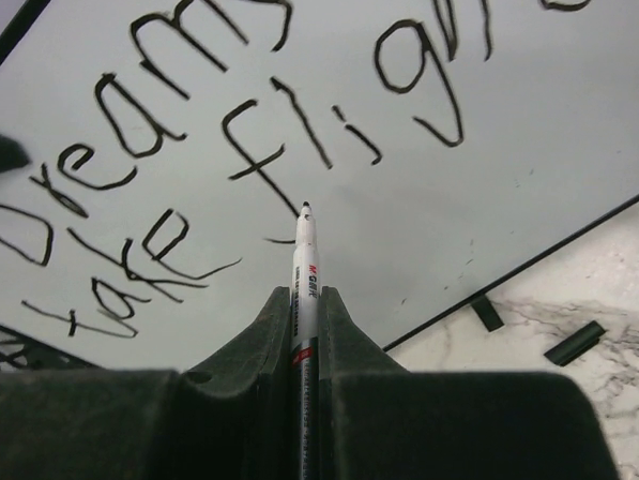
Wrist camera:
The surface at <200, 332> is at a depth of 30.1 cm.
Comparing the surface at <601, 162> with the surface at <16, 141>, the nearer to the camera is the surface at <16, 141>.
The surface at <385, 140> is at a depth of 22.5 cm.
